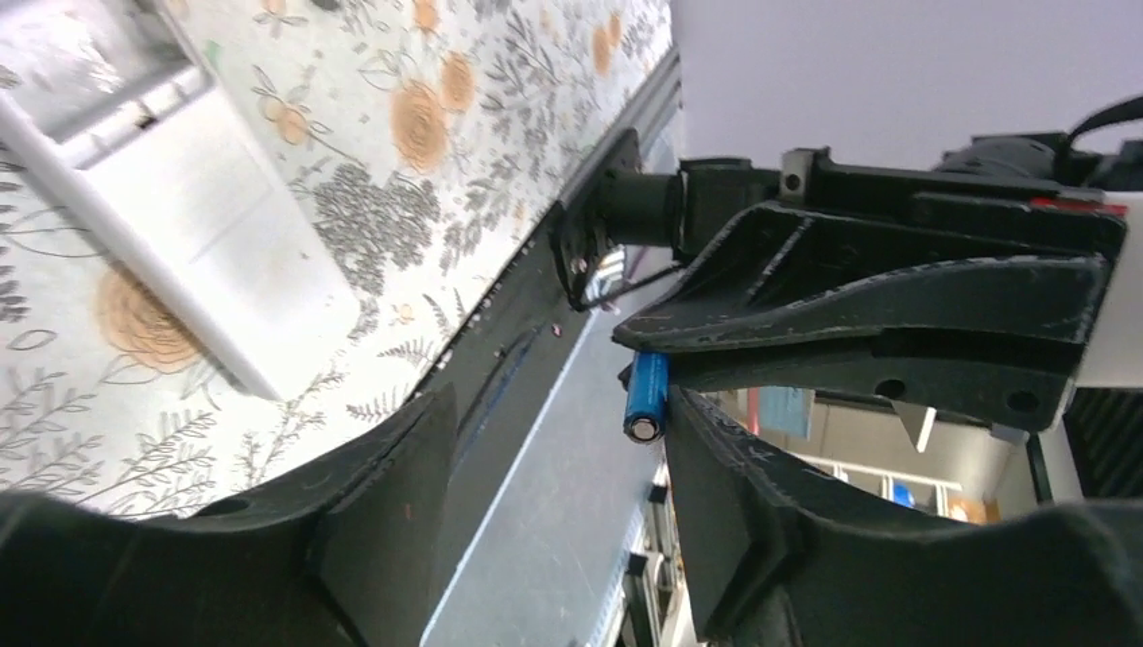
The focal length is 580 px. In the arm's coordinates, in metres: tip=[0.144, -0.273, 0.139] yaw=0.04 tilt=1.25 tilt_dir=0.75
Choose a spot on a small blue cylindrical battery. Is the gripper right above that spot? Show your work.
Small blue cylindrical battery: pixel (649, 370)
Where the gripper would land: (565, 402)
Offset right in the picture: about 0.018 m
Offset up in the picture: about 0.006 m
Picture right, in the arm's axes = (cos(yaw), sin(yaw)) = (cos(0.04), sin(0.04)) = (0.999, 0.040)
Picture up, in the arm's axes = (-sin(yaw), cos(yaw)) = (-0.040, 0.999)
Move = offset right * picture right + offset up * picture up = 0.018 * (0.999, 0.040) + 0.006 * (-0.040, 0.999) = (0.018, 0.007) m
Target = tip + move = (0.144, -0.273) + (0.018, 0.007) = (0.162, -0.266) m
Distance to move = sqrt(0.018^2 + 0.007^2) = 0.019 m
Lined up (within 0.02 m)? 0.019 < 0.02, so yes
